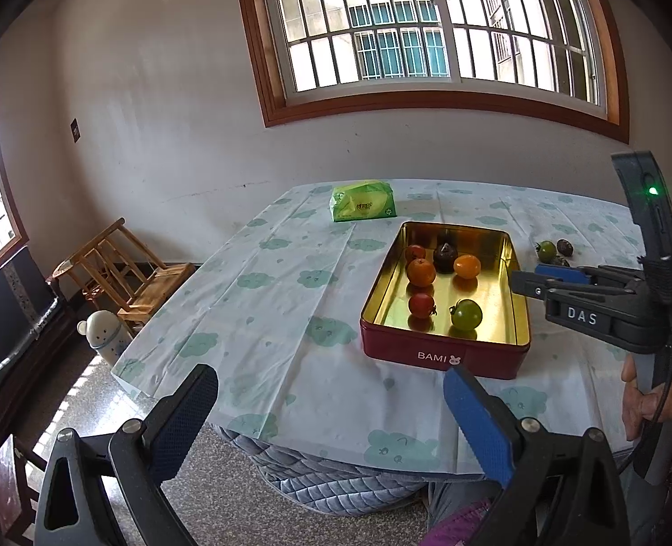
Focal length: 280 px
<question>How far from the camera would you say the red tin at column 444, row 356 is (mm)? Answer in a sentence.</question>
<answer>Measured from the camera, the red tin at column 444, row 356 is 244 millimeters away.</answer>
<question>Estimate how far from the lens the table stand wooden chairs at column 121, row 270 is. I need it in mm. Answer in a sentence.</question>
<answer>The estimated depth of the table stand wooden chairs at column 121, row 270 from the camera is 1101 millimeters.</answer>
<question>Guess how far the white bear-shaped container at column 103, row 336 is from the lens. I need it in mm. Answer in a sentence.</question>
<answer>The distance between the lens and the white bear-shaped container at column 103, row 336 is 980 millimeters.</answer>
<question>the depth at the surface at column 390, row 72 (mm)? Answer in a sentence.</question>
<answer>The distance from the camera to the surface at column 390, row 72 comes out to 950 millimeters.</answer>
